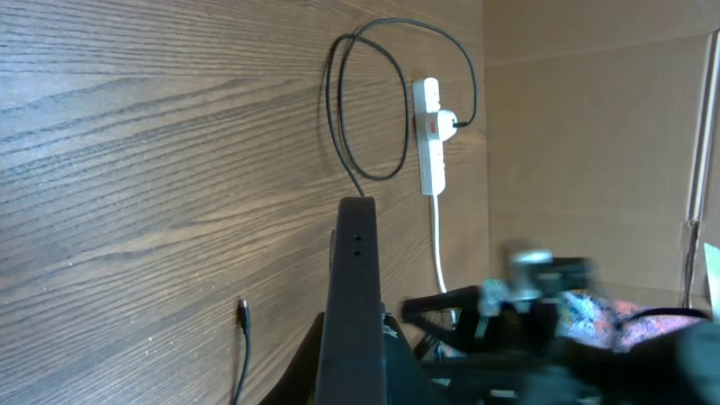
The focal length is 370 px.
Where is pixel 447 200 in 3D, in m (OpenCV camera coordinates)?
(0.183, -0.005, 0.779)

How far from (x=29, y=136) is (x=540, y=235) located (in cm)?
100.8

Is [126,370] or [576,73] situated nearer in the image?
[126,370]

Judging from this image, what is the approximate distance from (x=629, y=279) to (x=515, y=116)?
47.9 centimetres

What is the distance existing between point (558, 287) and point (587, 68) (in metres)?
0.76

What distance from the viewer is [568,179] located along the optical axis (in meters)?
0.89

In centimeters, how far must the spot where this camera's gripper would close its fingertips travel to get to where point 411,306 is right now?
26.8

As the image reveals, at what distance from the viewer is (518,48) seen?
89.1 centimetres

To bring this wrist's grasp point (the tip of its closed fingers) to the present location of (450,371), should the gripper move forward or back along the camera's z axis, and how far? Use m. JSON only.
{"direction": "forward", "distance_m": 0.144}

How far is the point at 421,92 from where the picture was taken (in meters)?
0.62

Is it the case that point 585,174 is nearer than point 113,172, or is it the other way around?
point 113,172

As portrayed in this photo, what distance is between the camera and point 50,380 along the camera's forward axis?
9.62 inches

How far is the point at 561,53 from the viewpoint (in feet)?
2.75

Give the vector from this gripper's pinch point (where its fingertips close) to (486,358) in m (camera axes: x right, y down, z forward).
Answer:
(0.084, 0.069, 0.146)

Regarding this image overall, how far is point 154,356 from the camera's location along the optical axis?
300 mm

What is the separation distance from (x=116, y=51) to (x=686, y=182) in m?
1.00

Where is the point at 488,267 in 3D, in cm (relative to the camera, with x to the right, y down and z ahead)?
(36.8, 18.6, 105.5)

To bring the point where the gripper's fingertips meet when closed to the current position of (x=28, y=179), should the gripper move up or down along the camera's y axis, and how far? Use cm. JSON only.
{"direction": "up", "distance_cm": 4.9}

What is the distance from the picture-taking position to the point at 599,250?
0.89 metres

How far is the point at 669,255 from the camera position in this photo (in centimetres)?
81.0

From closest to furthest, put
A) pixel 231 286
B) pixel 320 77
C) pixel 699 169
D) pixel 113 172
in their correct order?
pixel 113 172 → pixel 231 286 → pixel 320 77 → pixel 699 169

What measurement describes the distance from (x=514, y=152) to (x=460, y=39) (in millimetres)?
329

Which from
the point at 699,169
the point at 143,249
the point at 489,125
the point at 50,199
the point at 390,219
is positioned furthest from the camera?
the point at 489,125

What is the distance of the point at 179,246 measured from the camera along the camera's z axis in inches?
12.25

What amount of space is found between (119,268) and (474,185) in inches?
31.46

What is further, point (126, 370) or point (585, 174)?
point (585, 174)

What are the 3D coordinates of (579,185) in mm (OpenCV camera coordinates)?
(530, -43, 881)
